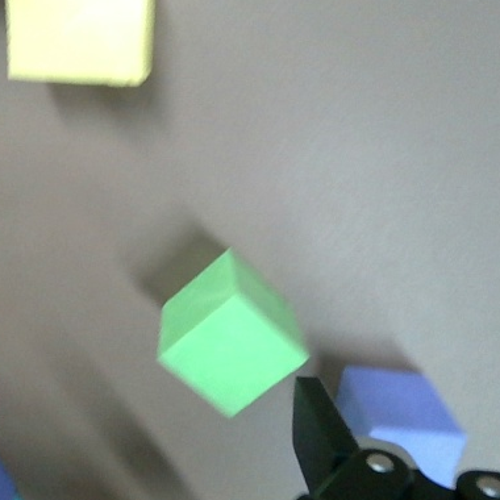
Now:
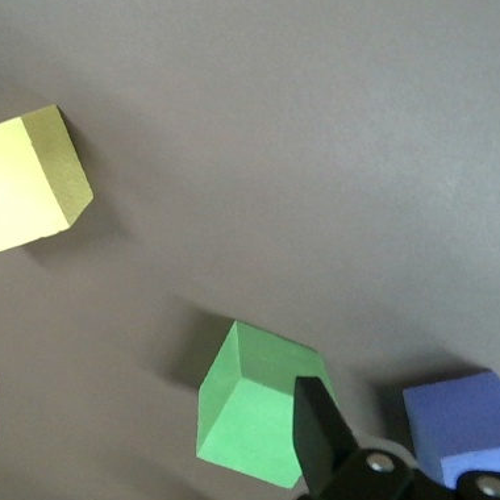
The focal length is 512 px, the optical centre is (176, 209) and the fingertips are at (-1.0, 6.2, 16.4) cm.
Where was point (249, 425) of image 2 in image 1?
[220, 344]
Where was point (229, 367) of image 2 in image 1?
[216, 286]
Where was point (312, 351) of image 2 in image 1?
[285, 301]
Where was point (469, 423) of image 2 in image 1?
[400, 406]
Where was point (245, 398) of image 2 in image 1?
[228, 316]
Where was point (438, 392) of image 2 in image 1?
[376, 377]
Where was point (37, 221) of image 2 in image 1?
[112, 62]
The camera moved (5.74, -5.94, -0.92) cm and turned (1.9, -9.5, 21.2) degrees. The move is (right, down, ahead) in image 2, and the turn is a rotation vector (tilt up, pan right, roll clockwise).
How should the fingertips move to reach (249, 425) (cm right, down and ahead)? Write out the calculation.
In image 1: (220, 344)
Lens distortion: small
With the camera's turn undone = (220, 344) rotated by (-1.9, 9.5, -21.2) degrees = (358, 325)
Parallax in x = 358 - 249 = 109 px
Pixels from centre = 358 - 176 = 182 px
Depth = (focal length * move right - pixels from centre * move ahead) / parallax = (512 * 5.74 - 182 * (-0.92)) / 109 = (2938.88 - (-167.44)) / 109 = 3106.32 / 109 = 28.5 cm
Right of the camera = (x - centre x) * depth / focal length = (249 - 176) * 28.5 / 512 = 4.1 cm
Down from the camera = (y - centre y) * depth / focal length = (425 - 209) * 28.5 / 512 = 12.0 cm
Offset = (right, down, depth) - fingertips = (4.1, 12.0, 28.5) - (-1.0, 6.2, 16.4) = (5.1, 5.8, 12.1) cm
Between the fingers? no
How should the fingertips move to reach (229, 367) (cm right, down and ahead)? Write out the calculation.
In image 1: (216, 286)
Lens distortion: small
With the camera's turn undone = (216, 286) rotated by (-1.9, 9.5, -21.2) degrees = (331, 269)
Parallax in x = 331 - 229 = 102 px
Pixels from centre = 331 - 176 = 155 px
Depth = (focal length * move right - pixels from centre * move ahead) / parallax = (512 * 5.74 - 155 * (-0.92)) / 102 = (2938.88 - (-142.6)) / 102 = 3081.48 / 102 = 30.2 cm
Right of the camera = (x - centre x) * depth / focal length = (229 - 176) * 30.2 / 512 = 3.1 cm
Down from the camera = (y - centre y) * depth / focal length = (367 - 209) * 30.2 / 512 = 9.3 cm
Offset = (right, down, depth) - fingertips = (3.1, 9.3, 30.2) - (-1.0, 6.2, 16.4) = (4.1, 3.1, 13.8) cm
Between the fingers? no
